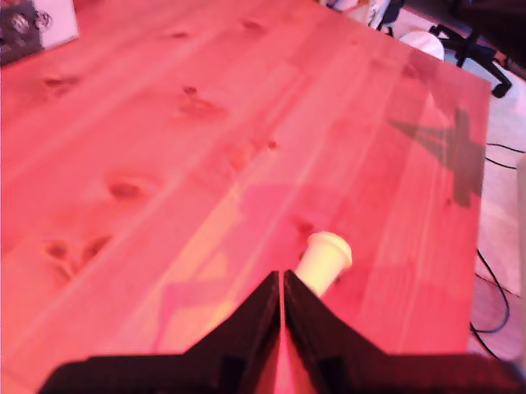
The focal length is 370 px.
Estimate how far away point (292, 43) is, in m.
0.507
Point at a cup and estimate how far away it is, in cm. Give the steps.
Location: (327, 256)
Endpoints: (308, 246), (338, 275)
Apparent size = sqrt((338 - 308)**2 + (275 - 246)**2) = 42 px
Actual size ~ 3.0 cm
Distance = focal length * actual size / apparent size = 370 * 3.0 / 42 = 26.4 cm
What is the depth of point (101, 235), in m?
0.270
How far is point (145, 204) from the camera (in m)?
0.296
